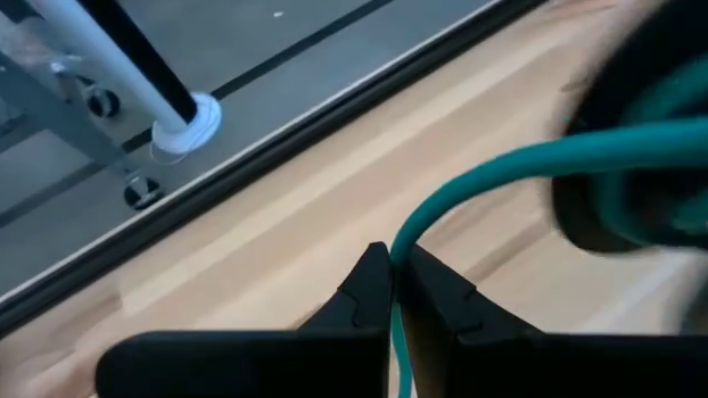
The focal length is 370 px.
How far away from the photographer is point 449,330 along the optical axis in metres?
0.060

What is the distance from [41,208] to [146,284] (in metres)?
1.544

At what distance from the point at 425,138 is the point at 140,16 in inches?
90.29

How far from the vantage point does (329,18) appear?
175.7 cm

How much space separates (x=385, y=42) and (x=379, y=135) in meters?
1.401

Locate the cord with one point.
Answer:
[396,246]

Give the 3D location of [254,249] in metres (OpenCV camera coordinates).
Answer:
(-0.091, 0.046, 0.335)

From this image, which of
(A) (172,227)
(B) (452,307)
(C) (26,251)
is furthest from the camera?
(C) (26,251)

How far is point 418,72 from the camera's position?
0.387m

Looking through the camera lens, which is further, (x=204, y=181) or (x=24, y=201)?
(x=24, y=201)

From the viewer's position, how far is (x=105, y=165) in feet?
3.840

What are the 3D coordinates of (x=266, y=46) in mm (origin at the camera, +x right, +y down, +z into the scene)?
(-410, -721, 1734)

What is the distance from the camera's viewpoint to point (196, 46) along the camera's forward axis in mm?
1821

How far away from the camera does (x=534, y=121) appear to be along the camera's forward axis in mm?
348

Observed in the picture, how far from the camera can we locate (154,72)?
1.294m

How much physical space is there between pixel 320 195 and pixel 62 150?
5.810 ft

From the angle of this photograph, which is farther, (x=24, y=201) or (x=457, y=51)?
(x=24, y=201)

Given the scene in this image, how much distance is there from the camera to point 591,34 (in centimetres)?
38.3
